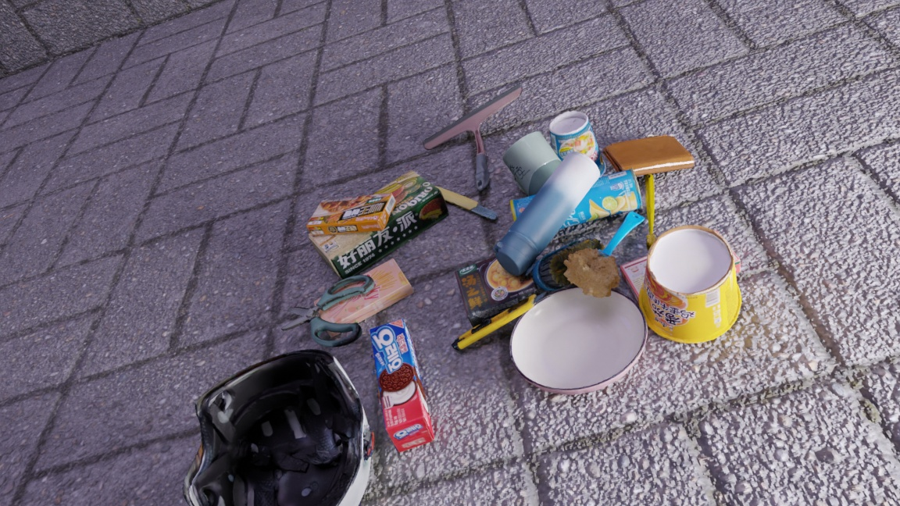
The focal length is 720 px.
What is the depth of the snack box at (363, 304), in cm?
121.5
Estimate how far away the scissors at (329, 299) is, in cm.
116.3
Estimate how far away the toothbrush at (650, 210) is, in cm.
117.8
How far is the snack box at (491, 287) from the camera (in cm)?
113.0
